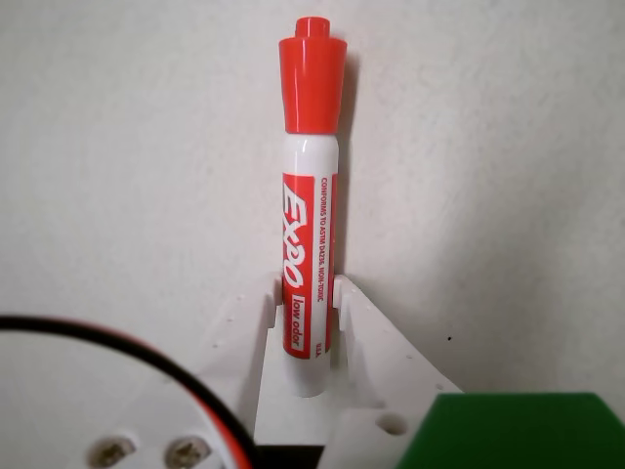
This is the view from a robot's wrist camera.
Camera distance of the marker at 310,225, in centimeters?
12.3 cm

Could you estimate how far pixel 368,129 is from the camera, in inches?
5.0 in

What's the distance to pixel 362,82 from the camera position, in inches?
4.8 in

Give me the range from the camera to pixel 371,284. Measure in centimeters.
14.6 cm

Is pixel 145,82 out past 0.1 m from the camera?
yes

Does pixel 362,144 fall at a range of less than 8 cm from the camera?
no

